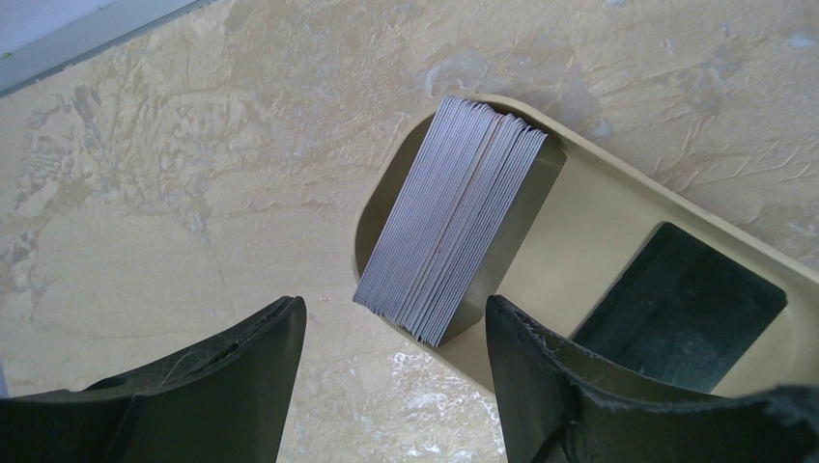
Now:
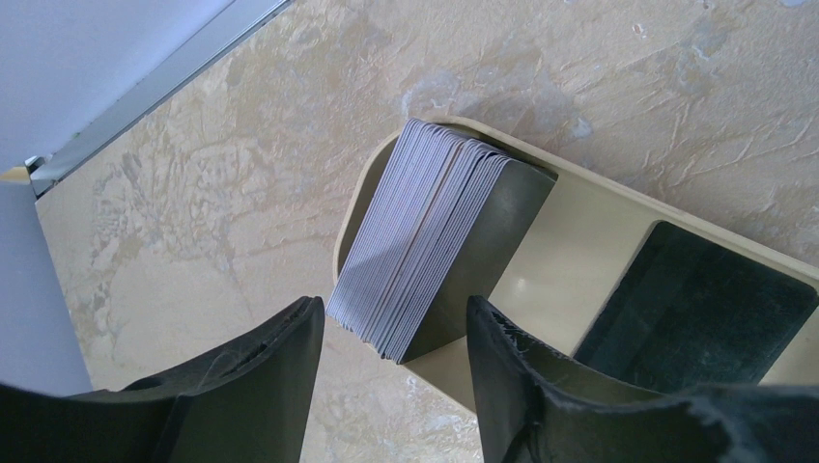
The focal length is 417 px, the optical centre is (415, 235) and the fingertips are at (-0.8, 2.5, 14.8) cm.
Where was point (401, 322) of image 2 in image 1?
[438, 303]
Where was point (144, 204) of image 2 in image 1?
[99, 146]
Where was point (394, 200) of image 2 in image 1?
[431, 176]
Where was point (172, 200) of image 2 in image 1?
[137, 146]
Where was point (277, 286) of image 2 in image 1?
[259, 253]
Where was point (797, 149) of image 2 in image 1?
[783, 171]
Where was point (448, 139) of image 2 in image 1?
[487, 118]
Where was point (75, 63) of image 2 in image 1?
out of view
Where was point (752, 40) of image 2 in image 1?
[761, 72]
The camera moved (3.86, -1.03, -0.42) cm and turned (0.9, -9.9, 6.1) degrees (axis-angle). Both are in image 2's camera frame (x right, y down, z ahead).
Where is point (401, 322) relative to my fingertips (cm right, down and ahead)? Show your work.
Match in image 1: (438, 303)
Lens distortion: small
Corrected for the turn = (438, 303) rotated by (-0.9, 9.9, -6.1) degrees = (520, 305)
Disparity in x = 520 − 401 = 119 px
Pixels from centre = 520 − 415 = 105 px
Depth = (focal length × move right − pixels from centre × move ahead) ÷ disparity = (417 × 3.86 − 105 × (-0.42)) ÷ 119 = (1609.62 − (-44.1)) ÷ 119 = 1653.72 ÷ 119 = 13.9 cm
Right of the camera = (x − centre x) × depth ÷ focal length = (401 − 415) × 13.9 ÷ 417 = -0.5 cm
Down from the camera = (y − centre y) × depth ÷ focal length = (322 − 235) × 13.9 ÷ 417 = 2.9 cm
From the fingertips = (right, down, depth) − fingertips = (-0.5, 2.9, 13.9) − (-0.8, 2.5, 14.8) = (0.3, 0.4, -0.9) cm
Between the fingers? yes
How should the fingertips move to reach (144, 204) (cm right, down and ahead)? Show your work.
Match in image 1: (99, 146)
Lens distortion: small
Corrected for the turn = (99, 146) rotated by (-0.9, 9.9, -6.1) degrees = (194, 189)
Disparity in x = 194 − 144 = 50 px
Pixels from centre = 194 − 415 = -221 px
Depth = (focal length × move right − pixels from centre × move ahead) ÷ disparity = (417 × 3.86 − (-221) × (-0.42)) ÷ 50 = (1609.62 − 92.82) ÷ 50 = 1516.8 ÷ 50 = 30.3 cm
Right of the camera ≈ -20.0 cm
Down from the camera ≈ -2.3 cm
From the fingertips = (right, down, depth) − fingertips = (-20.0, -2.3, 30.3) − (-0.8, 2.5, 14.8) = (-19.2, -4.8, 15.5) cm
Between the fingers? no
